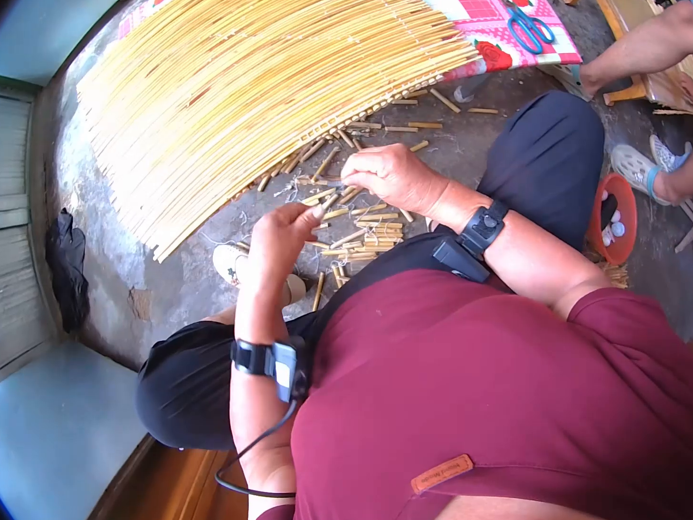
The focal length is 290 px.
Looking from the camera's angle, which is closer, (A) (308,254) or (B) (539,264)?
(B) (539,264)

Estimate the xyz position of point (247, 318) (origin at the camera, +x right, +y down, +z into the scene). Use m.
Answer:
(-0.107, 0.061, 0.296)

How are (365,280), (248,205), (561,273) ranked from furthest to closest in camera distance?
(248,205)
(365,280)
(561,273)

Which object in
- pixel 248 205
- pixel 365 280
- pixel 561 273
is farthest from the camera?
pixel 248 205

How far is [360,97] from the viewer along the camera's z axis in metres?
0.314

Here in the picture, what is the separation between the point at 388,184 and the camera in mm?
318

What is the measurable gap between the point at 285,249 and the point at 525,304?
24.3 centimetres

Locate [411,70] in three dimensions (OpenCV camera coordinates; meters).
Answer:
(0.075, -0.238, 0.303)

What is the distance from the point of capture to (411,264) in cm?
36.1

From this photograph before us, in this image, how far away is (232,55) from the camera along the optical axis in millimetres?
309

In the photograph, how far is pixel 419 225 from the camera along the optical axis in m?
0.674

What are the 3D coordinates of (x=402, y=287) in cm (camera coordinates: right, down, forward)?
(6.3, 3.1, 32.5)

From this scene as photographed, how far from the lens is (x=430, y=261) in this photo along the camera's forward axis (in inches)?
13.71

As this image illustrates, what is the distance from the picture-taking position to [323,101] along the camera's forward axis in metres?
0.317

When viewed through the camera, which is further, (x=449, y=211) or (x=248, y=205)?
(x=248, y=205)

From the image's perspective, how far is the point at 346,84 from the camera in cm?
31.2

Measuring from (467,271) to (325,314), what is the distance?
19.0cm

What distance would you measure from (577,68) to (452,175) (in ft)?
1.848

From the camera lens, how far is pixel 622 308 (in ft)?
0.515

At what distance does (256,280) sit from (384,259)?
17.8cm

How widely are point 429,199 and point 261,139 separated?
213 millimetres

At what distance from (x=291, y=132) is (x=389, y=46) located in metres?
0.172
